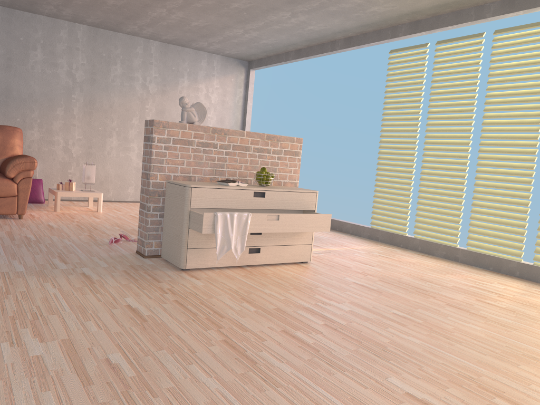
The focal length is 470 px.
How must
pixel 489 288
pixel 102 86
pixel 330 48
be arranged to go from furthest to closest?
pixel 102 86 > pixel 330 48 > pixel 489 288

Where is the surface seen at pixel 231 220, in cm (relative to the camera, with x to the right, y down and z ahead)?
(-26, 12, 318)

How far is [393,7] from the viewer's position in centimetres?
471

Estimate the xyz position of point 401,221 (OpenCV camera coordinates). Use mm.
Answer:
(1468, 210, 5239)

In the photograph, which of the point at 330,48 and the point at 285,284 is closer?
the point at 285,284

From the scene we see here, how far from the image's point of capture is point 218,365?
186 centimetres

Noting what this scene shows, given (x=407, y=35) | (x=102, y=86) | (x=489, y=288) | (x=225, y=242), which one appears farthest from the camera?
(x=102, y=86)

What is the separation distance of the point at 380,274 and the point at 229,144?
1620 millimetres

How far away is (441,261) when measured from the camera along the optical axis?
4529 mm

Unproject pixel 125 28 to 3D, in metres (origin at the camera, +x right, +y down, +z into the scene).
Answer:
(-2.00, -2.42, 6.48)

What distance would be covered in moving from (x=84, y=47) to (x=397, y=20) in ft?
13.9

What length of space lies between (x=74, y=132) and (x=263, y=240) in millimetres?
4225

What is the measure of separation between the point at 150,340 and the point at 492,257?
11.2 ft

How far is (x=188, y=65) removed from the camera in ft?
24.3

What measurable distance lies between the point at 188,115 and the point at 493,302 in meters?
2.62

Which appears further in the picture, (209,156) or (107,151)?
(107,151)

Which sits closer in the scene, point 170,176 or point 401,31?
point 170,176

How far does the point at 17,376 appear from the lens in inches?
64.6

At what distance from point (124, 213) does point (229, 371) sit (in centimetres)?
443

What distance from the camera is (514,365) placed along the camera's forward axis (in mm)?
2129

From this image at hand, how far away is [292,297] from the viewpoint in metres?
2.89

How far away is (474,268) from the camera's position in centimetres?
436

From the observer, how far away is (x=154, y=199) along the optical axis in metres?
3.57
